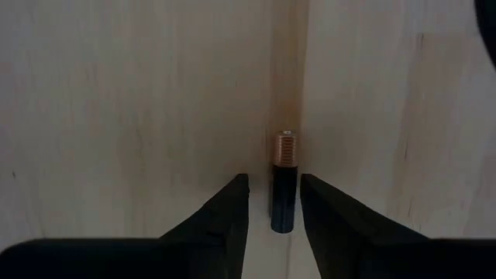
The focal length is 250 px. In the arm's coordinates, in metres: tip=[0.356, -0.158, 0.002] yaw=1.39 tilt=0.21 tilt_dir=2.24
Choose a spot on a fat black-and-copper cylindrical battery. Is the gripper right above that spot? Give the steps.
Fat black-and-copper cylindrical battery: pixel (284, 167)
Spot straight below the gripper: (272, 185)
Gap right in the picture ≈ 0.003 m
Gap up in the picture ≈ 0.010 m
Picture right, in the arm's axes = (cos(yaw), sin(yaw)) = (cos(1.39), sin(1.39)) = (0.180, 0.984)
Picture up, in the arm's axes = (-sin(yaw), cos(yaw)) = (-0.984, 0.180)
Move = gap right * picture right + gap up * picture up = 0.003 * (0.180, 0.984) + 0.010 * (-0.984, 0.180) = (-0.009, 0.005) m
Target = tip + move = (0.356, -0.158) + (-0.009, 0.005) = (0.347, -0.153) m
Distance to move = sqrt((-0.009)^2 + 0.005^2) = 0.010 m
Lined up (within 0.02 m)? 0.010 < 0.02, so yes
